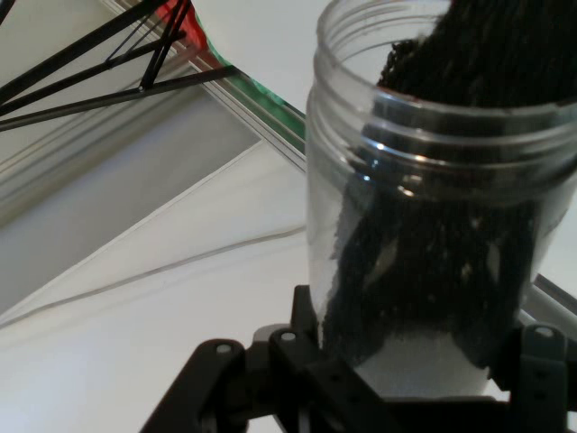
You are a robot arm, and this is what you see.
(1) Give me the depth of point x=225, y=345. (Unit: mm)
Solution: Approximately 136 mm.
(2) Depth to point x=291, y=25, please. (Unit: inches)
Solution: About 21.1 in.
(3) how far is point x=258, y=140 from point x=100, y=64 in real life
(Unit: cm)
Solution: My estimate is 33.0 cm.
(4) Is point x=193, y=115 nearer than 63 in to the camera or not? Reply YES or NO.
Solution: YES
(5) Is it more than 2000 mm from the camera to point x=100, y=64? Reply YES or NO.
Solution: NO
